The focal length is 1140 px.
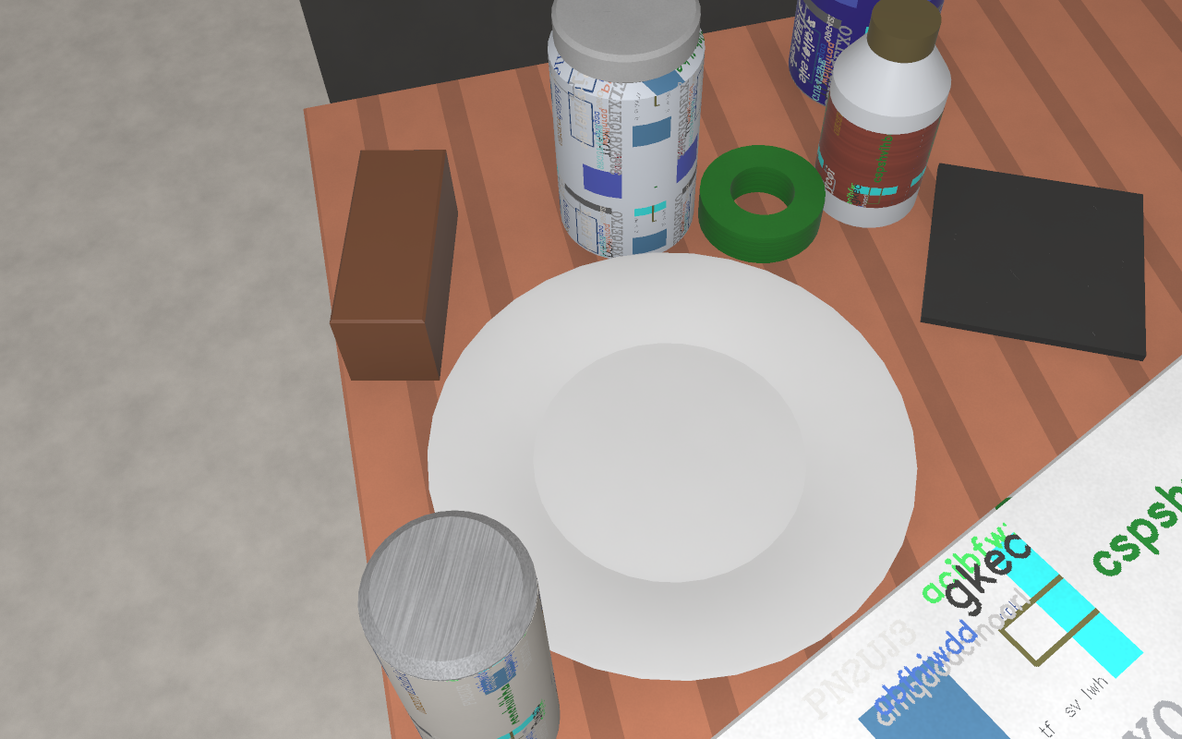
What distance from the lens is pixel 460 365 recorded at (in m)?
0.517

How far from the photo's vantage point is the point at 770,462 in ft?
1.634

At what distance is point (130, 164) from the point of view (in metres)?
1.731

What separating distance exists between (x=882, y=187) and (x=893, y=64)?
67 millimetres

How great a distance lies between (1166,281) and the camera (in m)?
0.550

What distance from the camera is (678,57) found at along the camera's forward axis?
467mm

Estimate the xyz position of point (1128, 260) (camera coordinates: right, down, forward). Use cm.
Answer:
(26.1, -5.3, 55.2)

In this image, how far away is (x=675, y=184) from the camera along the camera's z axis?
0.527 metres

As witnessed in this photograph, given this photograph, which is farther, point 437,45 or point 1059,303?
point 437,45

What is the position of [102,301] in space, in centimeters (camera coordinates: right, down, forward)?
(-68.1, -9.5, 158.7)

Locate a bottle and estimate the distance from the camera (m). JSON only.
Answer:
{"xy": [883, 115], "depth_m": 0.512}

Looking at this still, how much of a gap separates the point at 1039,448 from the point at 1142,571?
296 millimetres

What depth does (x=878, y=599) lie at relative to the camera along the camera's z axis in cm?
46.6

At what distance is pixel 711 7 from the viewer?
1010 mm

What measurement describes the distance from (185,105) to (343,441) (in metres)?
0.696

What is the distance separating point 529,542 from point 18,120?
1648mm

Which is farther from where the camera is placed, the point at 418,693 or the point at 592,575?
the point at 592,575

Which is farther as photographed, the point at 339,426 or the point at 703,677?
the point at 339,426
